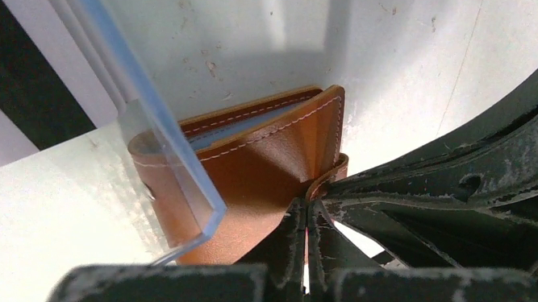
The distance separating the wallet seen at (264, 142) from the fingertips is 1.5 in.
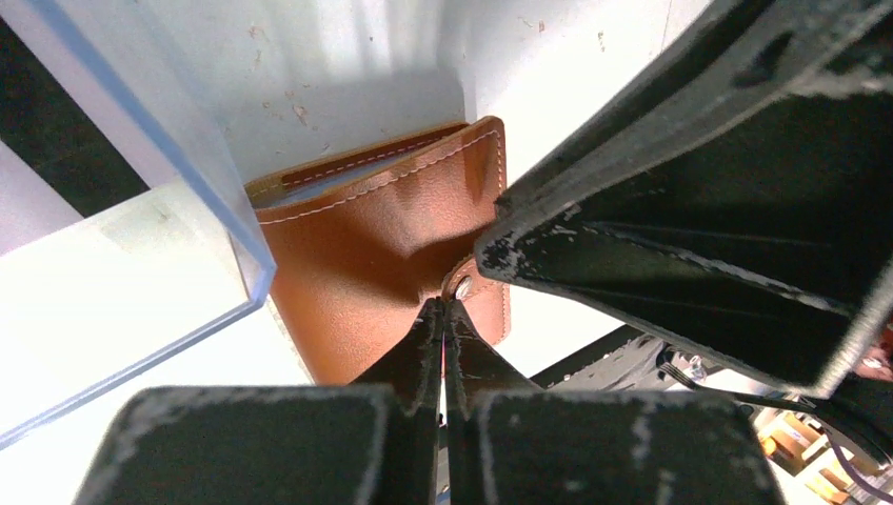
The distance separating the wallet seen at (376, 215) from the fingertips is 1.7 in.
